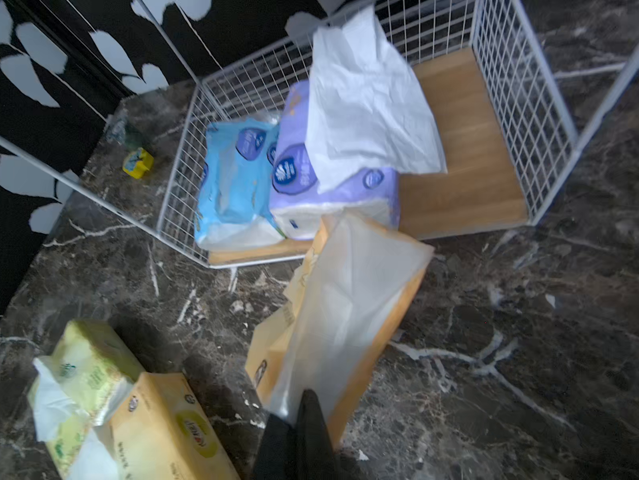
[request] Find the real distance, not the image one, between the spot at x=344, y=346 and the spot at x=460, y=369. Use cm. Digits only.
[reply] 14.8
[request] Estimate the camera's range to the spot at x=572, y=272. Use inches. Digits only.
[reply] 7.9
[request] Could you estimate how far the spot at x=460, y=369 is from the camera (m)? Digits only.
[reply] 0.197
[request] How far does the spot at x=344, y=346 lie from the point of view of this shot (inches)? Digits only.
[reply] 3.5
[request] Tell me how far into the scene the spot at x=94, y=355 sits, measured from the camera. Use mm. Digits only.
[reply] 238
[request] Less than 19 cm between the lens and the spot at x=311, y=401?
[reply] yes
